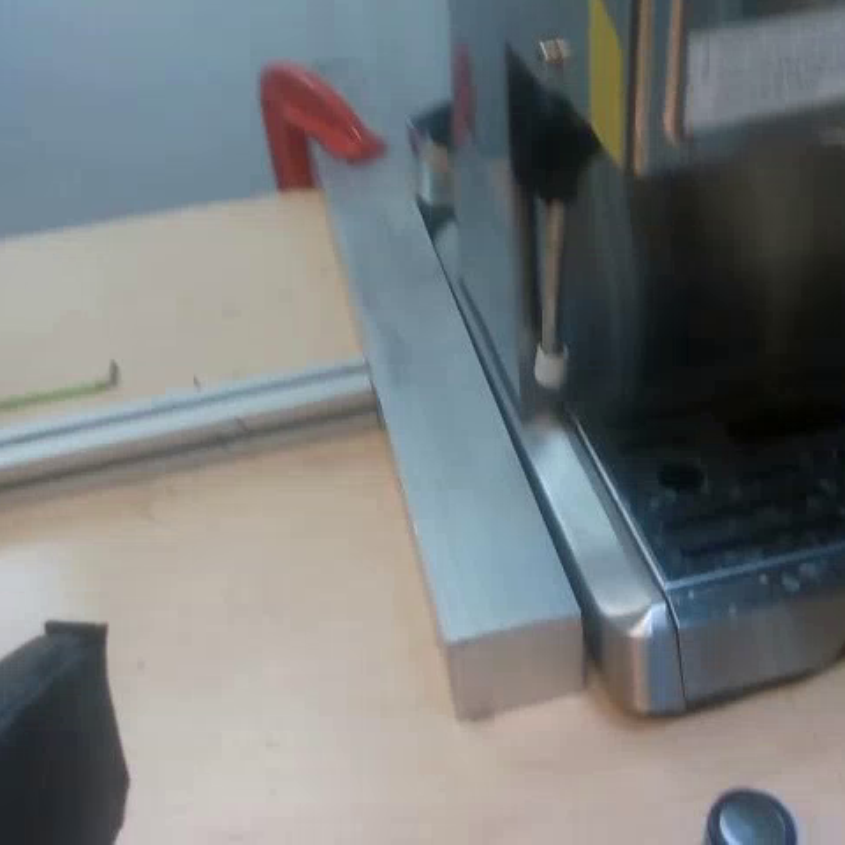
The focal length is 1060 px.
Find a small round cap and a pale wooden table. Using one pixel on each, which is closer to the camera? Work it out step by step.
Small round cap: at (750, 819), depth ≈ 30.2 cm
Pale wooden table: at (236, 580), depth ≈ 47.8 cm
Depths: 30.2 < 47.8
Answer: small round cap
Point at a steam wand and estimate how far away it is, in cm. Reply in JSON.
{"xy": [553, 282], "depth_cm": 41.4}
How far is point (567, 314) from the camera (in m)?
0.429
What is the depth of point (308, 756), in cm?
40.7
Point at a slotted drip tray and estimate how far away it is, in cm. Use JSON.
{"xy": [835, 492], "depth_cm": 41.4}
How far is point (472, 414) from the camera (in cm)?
47.4
